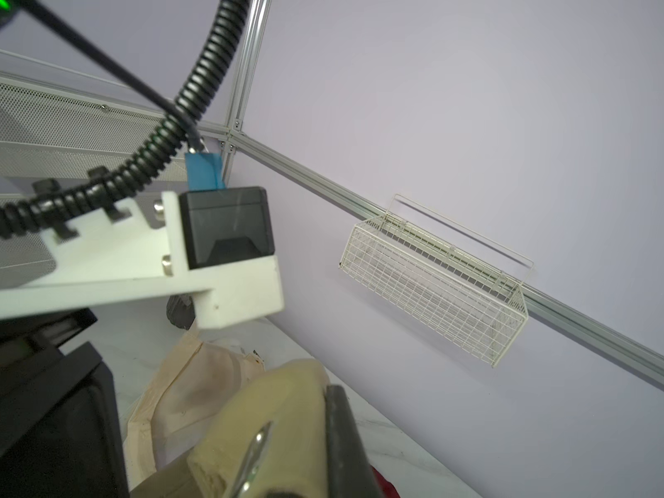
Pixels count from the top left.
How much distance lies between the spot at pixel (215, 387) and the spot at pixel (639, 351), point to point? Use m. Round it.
~0.66 m
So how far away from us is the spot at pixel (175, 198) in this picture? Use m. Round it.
~0.09 m
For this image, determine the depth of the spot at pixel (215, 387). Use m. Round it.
~0.47 m
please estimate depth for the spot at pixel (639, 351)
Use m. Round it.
~0.44 m
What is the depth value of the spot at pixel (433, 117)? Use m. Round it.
~0.52 m
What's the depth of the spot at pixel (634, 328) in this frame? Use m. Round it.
~0.45 m
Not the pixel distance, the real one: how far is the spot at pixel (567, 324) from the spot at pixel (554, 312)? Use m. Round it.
~0.02 m
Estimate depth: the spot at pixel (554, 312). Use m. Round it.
~0.48 m
